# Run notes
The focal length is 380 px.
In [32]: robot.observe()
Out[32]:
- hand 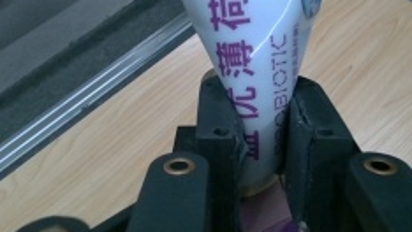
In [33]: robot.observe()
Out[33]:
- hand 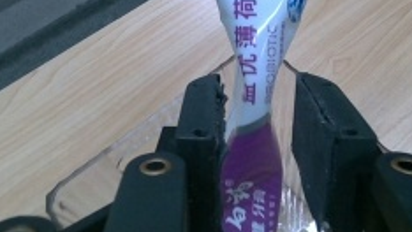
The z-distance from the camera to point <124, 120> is 12 inches.
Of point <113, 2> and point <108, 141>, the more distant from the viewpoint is point <113, 2>.
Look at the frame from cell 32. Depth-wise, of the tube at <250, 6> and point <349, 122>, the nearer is the tube at <250, 6>.
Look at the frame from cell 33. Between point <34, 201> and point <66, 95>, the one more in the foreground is point <34, 201>.
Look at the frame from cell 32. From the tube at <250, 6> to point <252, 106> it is 1 inch.
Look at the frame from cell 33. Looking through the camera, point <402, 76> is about 11 inches away.
